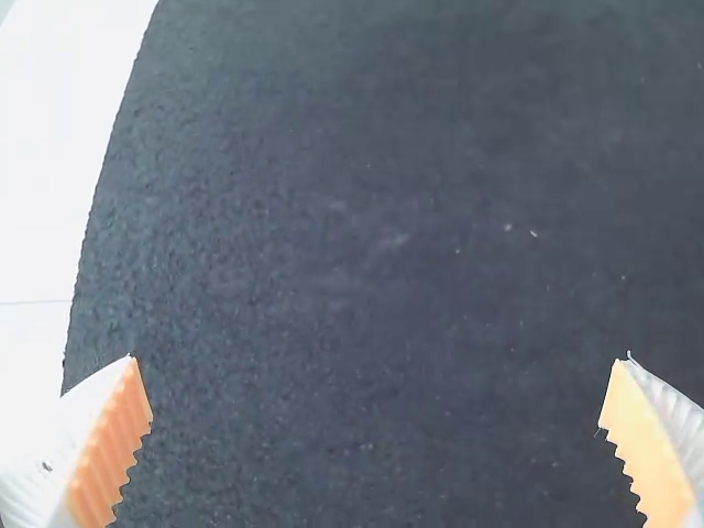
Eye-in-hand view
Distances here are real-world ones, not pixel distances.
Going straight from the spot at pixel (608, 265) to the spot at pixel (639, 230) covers 3.7 centimetres.
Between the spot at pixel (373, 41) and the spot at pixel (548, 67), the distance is 13.8 centimetres.
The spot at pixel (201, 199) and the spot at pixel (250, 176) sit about 3.6 centimetres from each other.
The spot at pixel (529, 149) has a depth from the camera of 39.3 centimetres.
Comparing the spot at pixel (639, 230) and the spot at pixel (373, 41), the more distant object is the spot at pixel (373, 41).
